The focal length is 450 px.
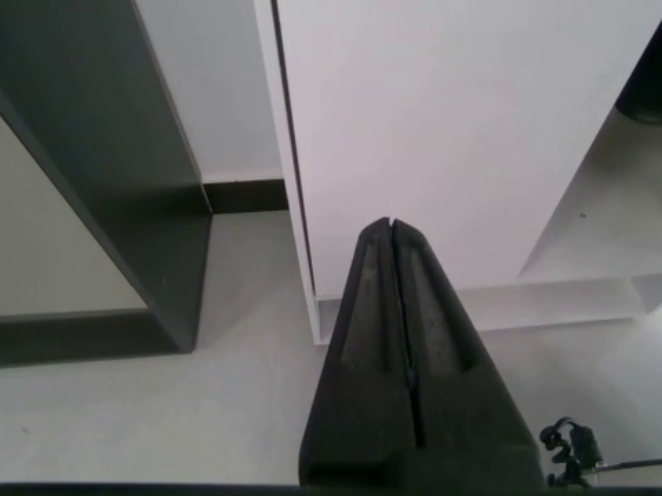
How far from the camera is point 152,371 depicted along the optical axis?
592mm

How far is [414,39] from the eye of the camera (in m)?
0.274

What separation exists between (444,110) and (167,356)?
47.8cm

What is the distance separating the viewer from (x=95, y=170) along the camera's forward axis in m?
0.393

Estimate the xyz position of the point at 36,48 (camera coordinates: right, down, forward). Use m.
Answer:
(-0.205, -0.139, 0.325)

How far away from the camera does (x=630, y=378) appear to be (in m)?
0.560

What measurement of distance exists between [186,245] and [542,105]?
18.10 inches

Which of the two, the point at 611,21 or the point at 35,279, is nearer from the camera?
the point at 611,21

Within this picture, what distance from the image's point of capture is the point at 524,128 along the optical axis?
33.0cm

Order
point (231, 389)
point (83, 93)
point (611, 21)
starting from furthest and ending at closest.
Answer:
point (231, 389) → point (83, 93) → point (611, 21)

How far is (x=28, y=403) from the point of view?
0.573 meters

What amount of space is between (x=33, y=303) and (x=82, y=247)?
124mm

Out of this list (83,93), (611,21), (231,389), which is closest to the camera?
(611,21)

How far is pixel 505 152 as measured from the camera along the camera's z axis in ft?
1.139

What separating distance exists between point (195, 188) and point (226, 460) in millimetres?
373

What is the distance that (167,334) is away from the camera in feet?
1.783

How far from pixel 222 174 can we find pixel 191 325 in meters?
0.236

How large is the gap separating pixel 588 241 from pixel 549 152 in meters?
0.222

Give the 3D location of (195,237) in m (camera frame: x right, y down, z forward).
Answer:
(-0.191, -0.015, 0.650)

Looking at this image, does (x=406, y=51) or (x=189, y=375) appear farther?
(x=189, y=375)

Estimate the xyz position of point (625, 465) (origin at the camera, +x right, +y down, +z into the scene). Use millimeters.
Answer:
(347, 256, 504)

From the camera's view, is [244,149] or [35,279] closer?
[35,279]

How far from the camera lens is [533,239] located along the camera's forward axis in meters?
0.437
